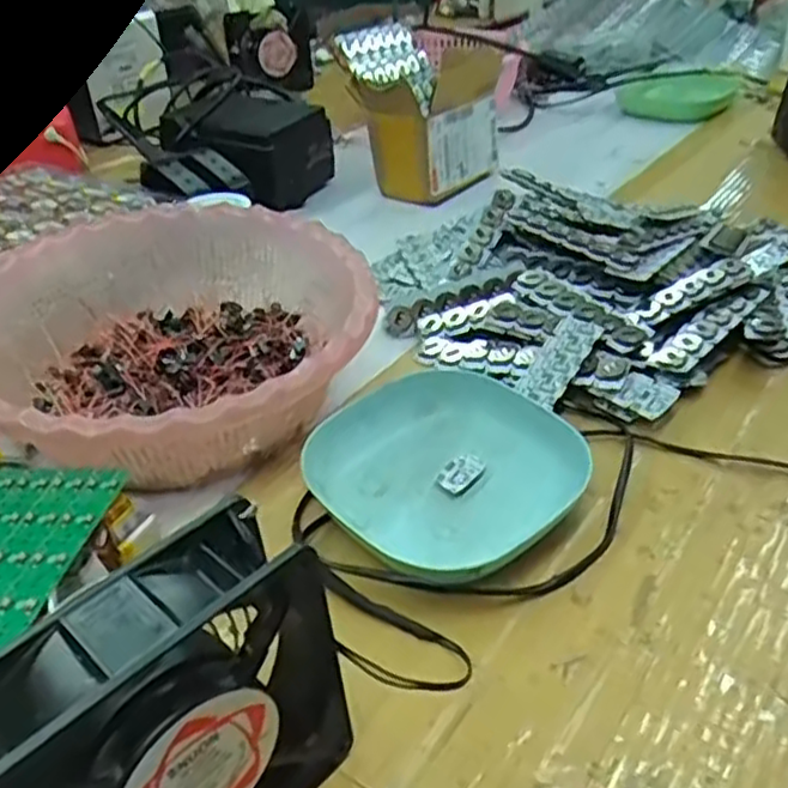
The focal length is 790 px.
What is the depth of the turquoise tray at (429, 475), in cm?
42.8
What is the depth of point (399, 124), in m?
0.756
